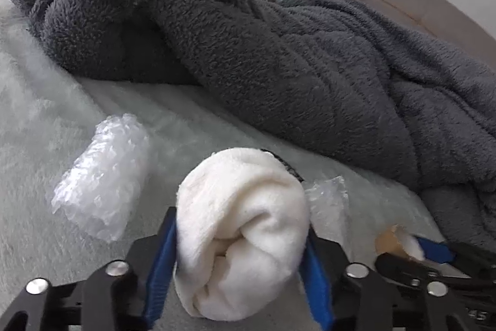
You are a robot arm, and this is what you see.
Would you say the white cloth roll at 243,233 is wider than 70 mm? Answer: no
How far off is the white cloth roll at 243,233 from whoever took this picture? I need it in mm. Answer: 94 mm
